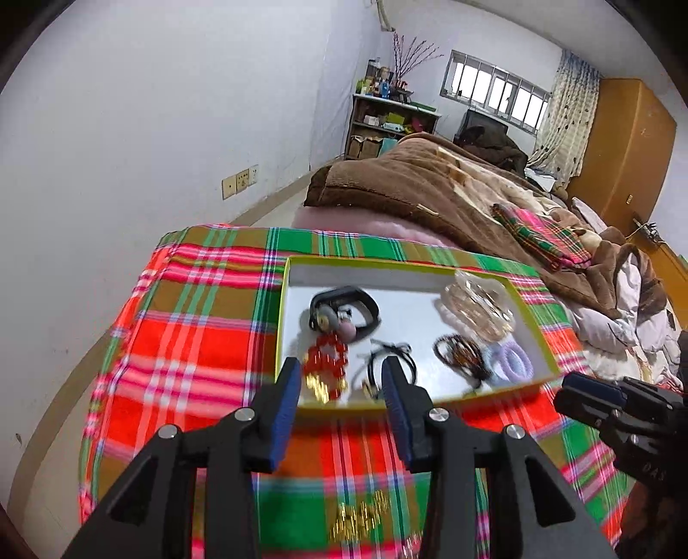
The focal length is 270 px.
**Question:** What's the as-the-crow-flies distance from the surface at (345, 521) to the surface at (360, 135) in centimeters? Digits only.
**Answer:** 244.4

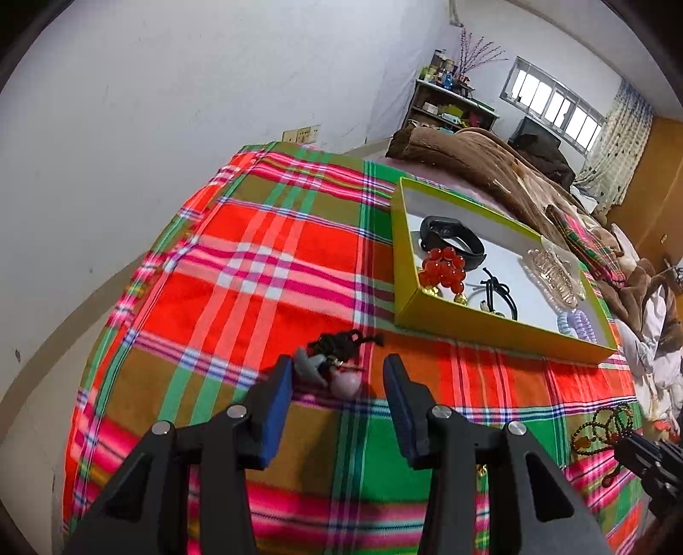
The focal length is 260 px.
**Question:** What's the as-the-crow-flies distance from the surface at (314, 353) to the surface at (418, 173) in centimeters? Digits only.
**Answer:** 39.7

